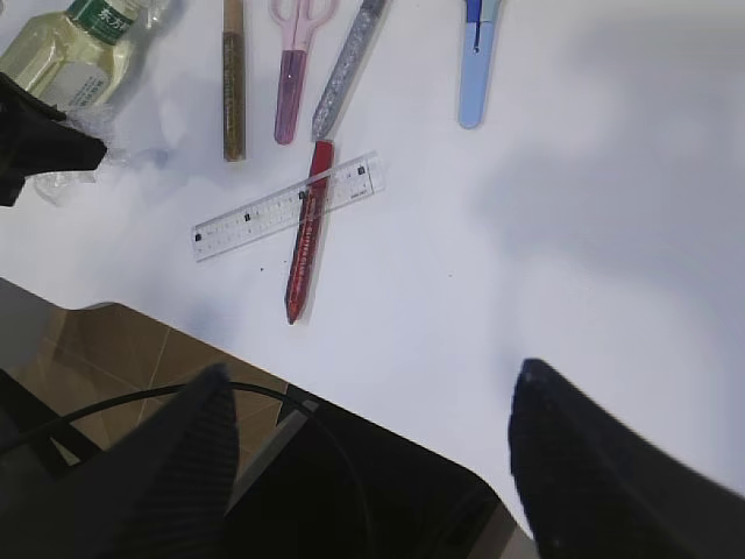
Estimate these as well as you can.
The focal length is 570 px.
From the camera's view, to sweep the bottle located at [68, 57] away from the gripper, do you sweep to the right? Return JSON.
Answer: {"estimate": "no"}
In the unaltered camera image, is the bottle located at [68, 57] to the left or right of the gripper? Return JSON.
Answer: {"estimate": "left"}
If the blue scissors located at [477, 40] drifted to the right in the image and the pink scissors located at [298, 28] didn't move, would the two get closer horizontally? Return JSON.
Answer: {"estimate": "no"}
